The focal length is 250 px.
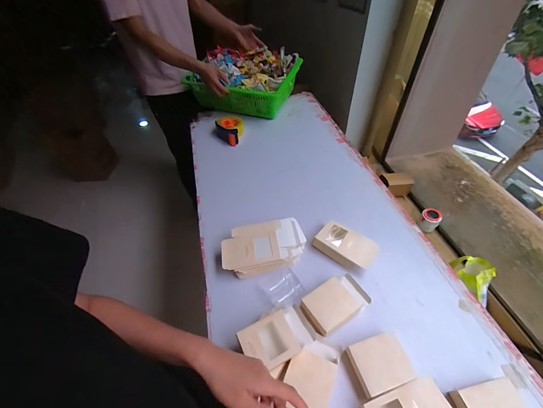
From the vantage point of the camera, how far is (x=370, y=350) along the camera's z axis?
0.52 metres

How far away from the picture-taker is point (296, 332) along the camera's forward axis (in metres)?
0.55

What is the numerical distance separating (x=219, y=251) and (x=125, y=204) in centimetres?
170.6

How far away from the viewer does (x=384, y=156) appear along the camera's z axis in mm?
1917

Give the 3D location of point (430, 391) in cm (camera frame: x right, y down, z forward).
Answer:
(29.7, 35.0, 47.0)

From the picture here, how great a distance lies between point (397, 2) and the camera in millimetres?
1165

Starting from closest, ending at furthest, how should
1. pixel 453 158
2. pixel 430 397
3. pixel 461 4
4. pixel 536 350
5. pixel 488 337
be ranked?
1. pixel 430 397
2. pixel 488 337
3. pixel 536 350
4. pixel 461 4
5. pixel 453 158

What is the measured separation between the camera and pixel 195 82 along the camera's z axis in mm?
1207

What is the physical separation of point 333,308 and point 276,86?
3.207ft

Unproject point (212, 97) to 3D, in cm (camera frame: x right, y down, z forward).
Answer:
(-29.9, -53.5, 126.7)

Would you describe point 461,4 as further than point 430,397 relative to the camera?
Yes

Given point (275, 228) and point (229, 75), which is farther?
point (229, 75)

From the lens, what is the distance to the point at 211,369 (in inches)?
12.04

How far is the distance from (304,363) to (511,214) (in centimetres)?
168.0

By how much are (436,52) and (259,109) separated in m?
0.98

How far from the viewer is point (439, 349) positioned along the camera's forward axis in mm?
567

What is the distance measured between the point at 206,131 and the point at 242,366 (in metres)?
1.07

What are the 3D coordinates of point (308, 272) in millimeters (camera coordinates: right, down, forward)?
(103, 191, 698)

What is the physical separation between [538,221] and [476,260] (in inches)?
26.35

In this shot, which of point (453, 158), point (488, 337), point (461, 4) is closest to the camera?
point (488, 337)

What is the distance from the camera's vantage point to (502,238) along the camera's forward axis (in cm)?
143.8

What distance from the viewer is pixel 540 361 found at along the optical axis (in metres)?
0.91

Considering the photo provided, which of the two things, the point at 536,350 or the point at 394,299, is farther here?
the point at 536,350
